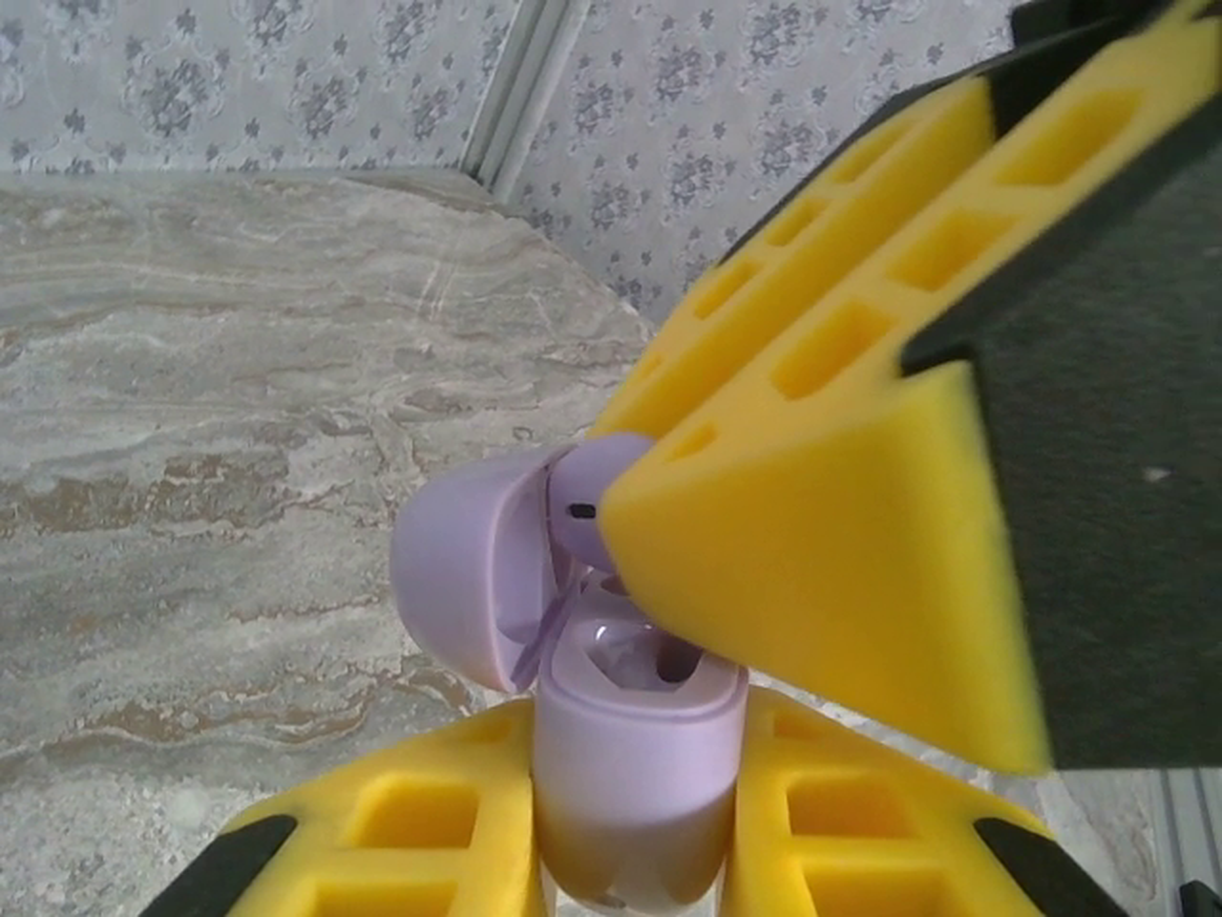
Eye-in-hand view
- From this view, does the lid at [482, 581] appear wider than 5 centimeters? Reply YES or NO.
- NO
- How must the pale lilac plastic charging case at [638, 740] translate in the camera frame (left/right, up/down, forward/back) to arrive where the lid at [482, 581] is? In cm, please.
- left by 1.4 centimeters, up by 1.2 centimeters, forward by 0.6 centimeters
